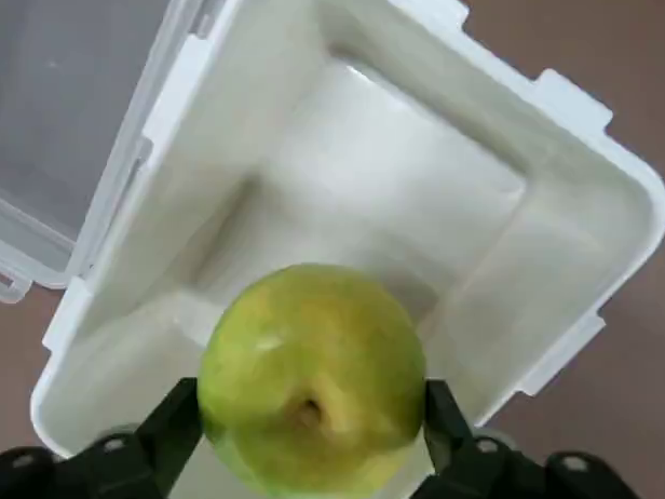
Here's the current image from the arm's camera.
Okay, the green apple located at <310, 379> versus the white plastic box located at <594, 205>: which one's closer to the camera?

Of the green apple located at <310, 379> and the white plastic box located at <594, 205>, the lower depth value goes to the green apple.

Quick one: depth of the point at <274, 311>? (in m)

Measured from the camera, the point at <274, 311> is 0.124m away.

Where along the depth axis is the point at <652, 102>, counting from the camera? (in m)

The camera sees the point at <652, 102> at a depth of 0.205m.

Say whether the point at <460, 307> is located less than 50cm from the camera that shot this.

yes

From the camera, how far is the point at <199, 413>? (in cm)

From the viewpoint of this photo, the point at <199, 413> is 13.7cm away.

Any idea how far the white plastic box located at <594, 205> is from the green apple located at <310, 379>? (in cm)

In the real scene, the white plastic box located at <594, 205> and the green apple located at <310, 379> are separated by 12.0cm, point to point.

